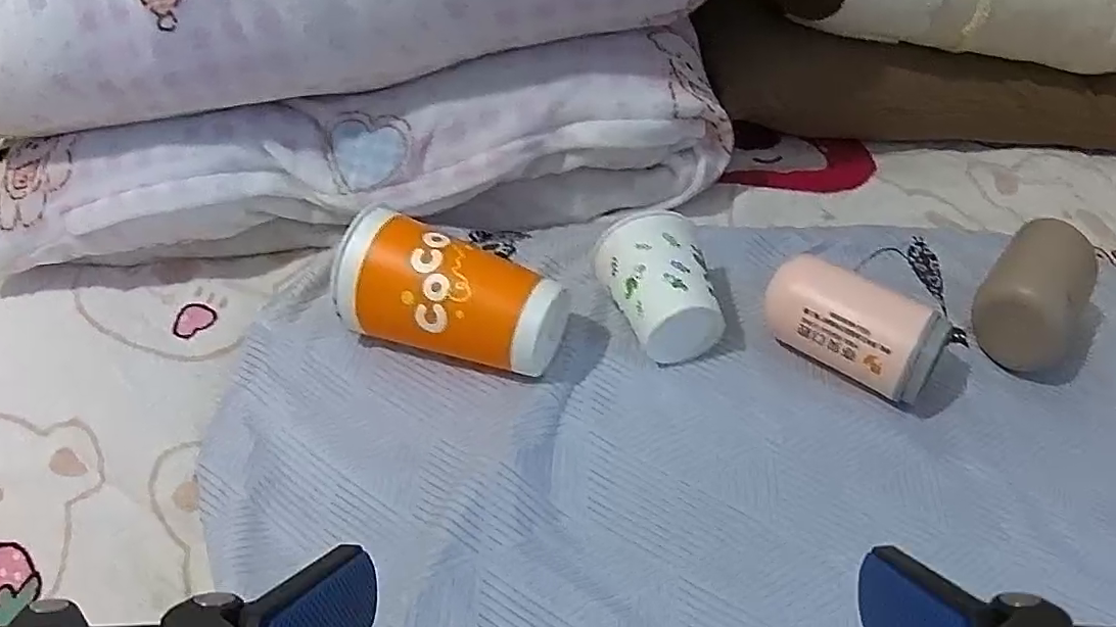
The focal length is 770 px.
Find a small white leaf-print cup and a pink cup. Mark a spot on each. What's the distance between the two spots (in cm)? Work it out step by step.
Small white leaf-print cup: pixel (661, 296), depth ≈ 45.6 cm
Pink cup: pixel (855, 327), depth ≈ 44.0 cm
Difference across the image ≈ 11.7 cm
Depth difference = 45.6 − 44.0 = 1.6 cm
Straight-line distance = √(difference across the image² + depth difference²) = √(11.7² + 1.6²) = 11.8 cm
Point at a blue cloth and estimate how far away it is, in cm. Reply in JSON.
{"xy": [651, 521], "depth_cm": 41.1}
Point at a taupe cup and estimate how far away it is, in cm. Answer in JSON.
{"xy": [1034, 291], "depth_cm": 44.0}
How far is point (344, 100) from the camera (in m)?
0.53
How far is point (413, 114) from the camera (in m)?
0.53
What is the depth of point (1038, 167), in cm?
68.3
